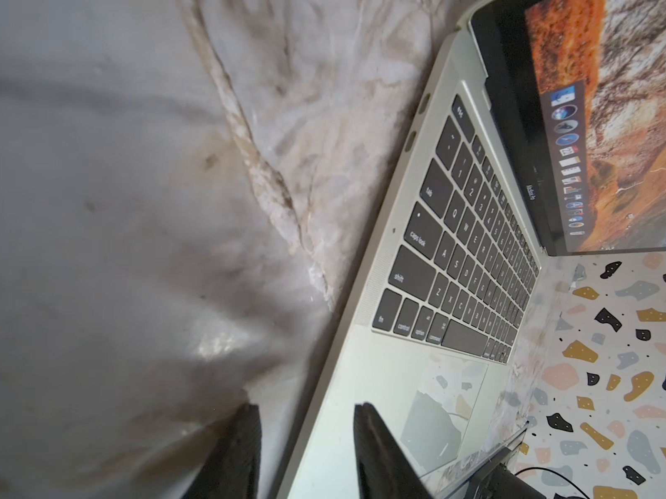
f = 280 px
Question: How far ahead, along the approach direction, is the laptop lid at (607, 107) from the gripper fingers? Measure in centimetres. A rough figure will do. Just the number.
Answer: 9

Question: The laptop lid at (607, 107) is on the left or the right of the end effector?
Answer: right

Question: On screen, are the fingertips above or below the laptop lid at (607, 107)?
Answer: below

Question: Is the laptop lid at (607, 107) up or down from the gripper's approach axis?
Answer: up

